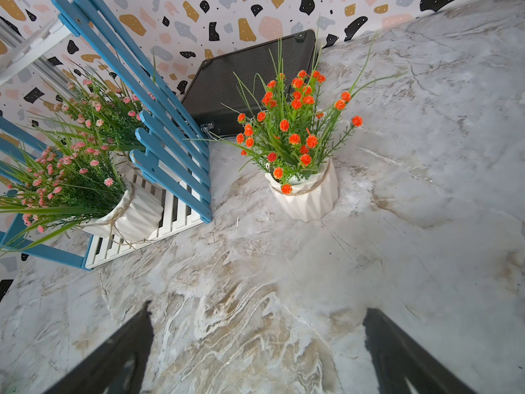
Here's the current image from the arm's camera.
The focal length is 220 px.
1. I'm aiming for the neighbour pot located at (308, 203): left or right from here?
right
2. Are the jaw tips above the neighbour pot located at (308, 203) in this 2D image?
no
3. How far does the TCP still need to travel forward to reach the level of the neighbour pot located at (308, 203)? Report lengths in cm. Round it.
18 cm
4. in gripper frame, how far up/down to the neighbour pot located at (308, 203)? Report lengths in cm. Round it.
down 4 cm
